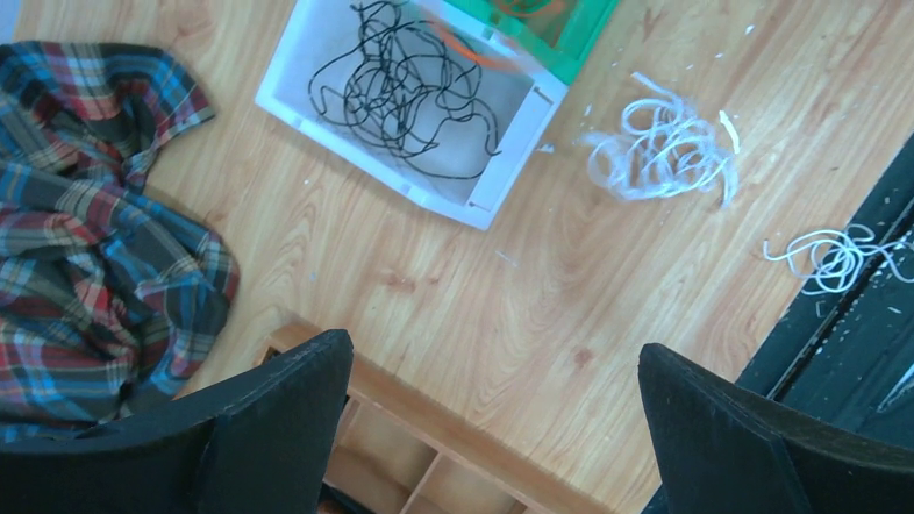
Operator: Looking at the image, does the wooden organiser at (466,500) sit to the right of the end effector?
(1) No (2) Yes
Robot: 1
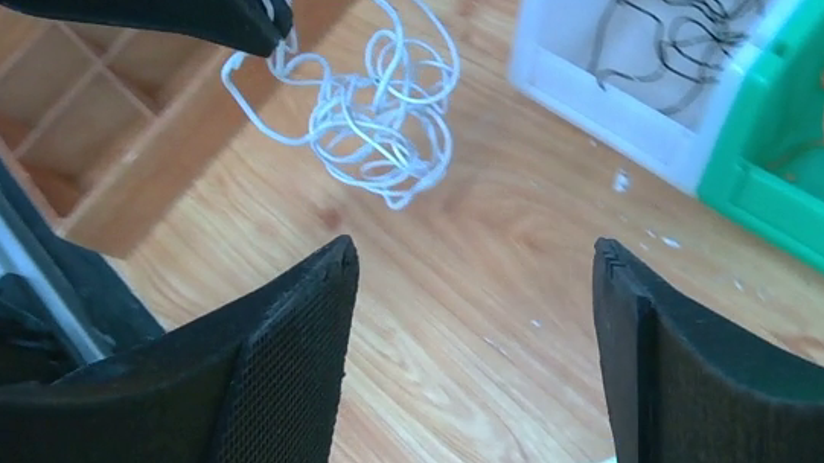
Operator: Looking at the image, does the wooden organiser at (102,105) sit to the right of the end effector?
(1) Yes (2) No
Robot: 2
